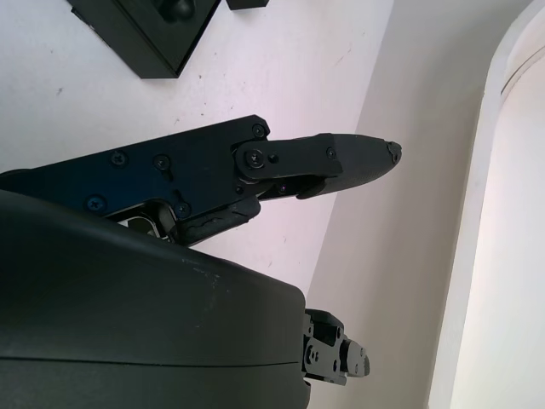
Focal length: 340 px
Q1. So how far away from us is the box at pixel <149, 34> in this picture? A rough figure will do.
A1. 207 millimetres

Q2. For this image, determine the depth of the spot at <523, 123>. A rough figure will do.
A2. 816 millimetres

Q3. Estimate how far from the lens the spot at <153, 106> is. A rough figure will do.
A3. 264 millimetres

Q4. Distance of the spot at <181, 61> from the lens? A rough figure will do.
A4. 232 millimetres

Q5. Using depth, how far is the box at pixel <149, 34> from the spot at <440, 179>? A rough figure will do.
A5. 773 millimetres

Q6. Would the spot at <460, 93> be more than 2000 millimetres from the camera in this shot?
A6. no

